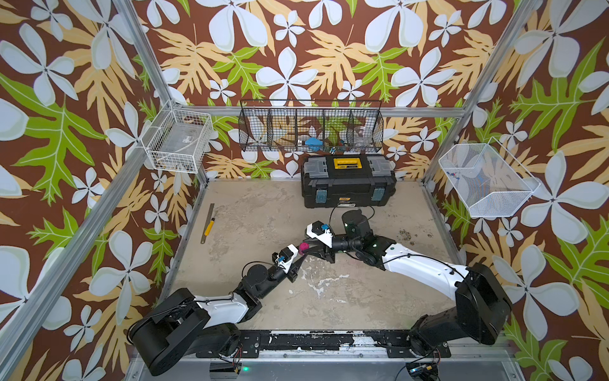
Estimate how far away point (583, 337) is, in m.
0.541
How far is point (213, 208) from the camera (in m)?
1.121
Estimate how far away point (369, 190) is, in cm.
101.2
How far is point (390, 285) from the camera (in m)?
0.888
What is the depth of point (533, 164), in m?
0.673
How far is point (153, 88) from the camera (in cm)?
85.7
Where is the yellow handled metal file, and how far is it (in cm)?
(211, 221), 105.5 cm
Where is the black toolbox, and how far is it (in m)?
(327, 180), 0.986 m
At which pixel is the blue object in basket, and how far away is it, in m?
(315, 144), 0.959 m
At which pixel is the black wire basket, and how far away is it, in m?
(297, 126), 0.986 m
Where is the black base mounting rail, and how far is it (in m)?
(396, 344), 0.757 m
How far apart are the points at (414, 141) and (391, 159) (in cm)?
13.1
